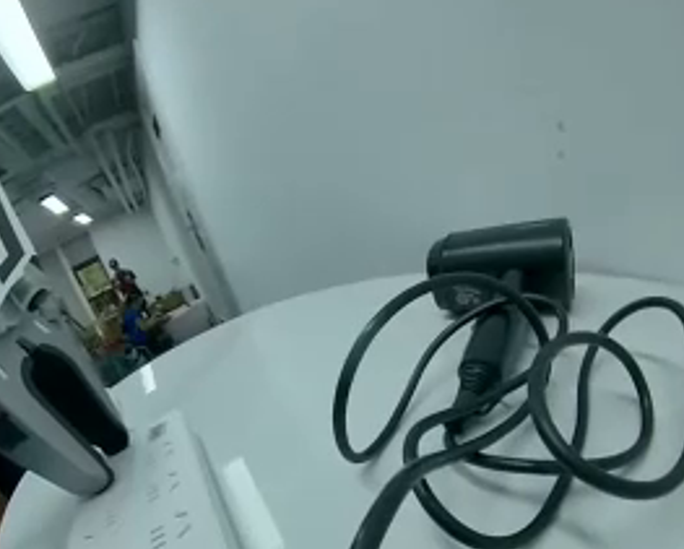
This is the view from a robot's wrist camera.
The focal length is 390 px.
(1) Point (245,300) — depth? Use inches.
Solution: 96.8
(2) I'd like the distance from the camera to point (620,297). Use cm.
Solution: 29.7
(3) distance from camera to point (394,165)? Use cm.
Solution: 63.4
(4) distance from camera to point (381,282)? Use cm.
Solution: 55.3
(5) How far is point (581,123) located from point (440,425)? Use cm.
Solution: 31.3
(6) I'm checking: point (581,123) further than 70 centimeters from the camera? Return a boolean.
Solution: false
